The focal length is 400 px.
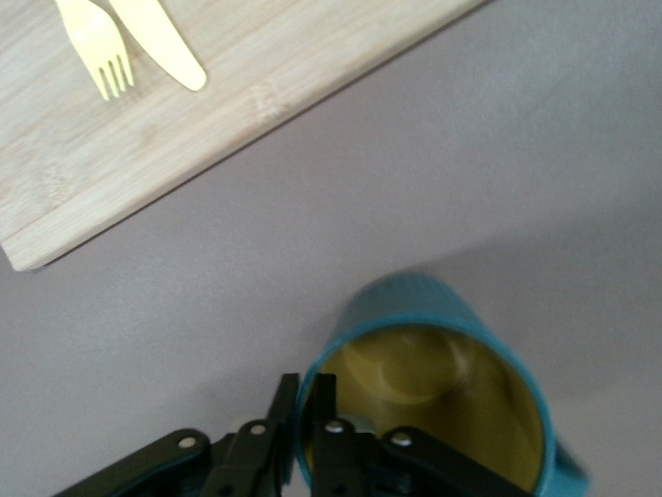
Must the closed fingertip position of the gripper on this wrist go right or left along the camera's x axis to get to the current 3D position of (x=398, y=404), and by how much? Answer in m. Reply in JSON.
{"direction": "right", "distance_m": 0.045}

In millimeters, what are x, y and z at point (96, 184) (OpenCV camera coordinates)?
(-131, -36, 220)

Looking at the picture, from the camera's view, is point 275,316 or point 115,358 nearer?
point 275,316

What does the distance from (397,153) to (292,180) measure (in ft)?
0.19

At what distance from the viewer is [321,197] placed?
21.7cm

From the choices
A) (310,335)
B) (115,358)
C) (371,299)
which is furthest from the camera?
(115,358)

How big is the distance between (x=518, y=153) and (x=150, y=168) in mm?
191

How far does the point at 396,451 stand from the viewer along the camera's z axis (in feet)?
0.34

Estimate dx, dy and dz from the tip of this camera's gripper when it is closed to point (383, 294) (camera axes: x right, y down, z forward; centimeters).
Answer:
(3.4, -3.9, 2.1)

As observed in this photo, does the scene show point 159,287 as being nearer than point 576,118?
No

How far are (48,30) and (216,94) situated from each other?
0.10 meters

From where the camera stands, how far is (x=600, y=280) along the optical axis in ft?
0.65

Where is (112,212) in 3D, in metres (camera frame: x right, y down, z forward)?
(-0.124, -0.021, 0.224)

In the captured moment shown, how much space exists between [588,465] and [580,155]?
0.16m

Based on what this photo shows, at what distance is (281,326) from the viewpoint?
22.9 cm

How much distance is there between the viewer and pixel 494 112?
0.647 ft

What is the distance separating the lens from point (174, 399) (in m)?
0.25

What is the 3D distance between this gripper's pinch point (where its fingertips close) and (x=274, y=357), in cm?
7.2

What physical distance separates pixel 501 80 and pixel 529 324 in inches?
4.88

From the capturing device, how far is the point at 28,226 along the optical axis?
0.759ft

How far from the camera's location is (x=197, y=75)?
200 millimetres

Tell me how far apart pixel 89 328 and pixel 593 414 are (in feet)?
0.97

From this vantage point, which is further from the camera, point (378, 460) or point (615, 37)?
point (615, 37)

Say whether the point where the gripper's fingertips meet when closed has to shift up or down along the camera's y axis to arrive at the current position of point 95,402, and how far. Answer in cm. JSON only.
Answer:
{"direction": "down", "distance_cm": 3.9}

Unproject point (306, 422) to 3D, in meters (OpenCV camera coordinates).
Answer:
(-0.009, 0.060, 0.138)

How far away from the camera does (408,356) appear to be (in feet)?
0.69

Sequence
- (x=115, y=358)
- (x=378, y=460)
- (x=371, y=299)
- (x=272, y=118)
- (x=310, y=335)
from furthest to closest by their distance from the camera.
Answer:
1. (x=115, y=358)
2. (x=310, y=335)
3. (x=272, y=118)
4. (x=371, y=299)
5. (x=378, y=460)
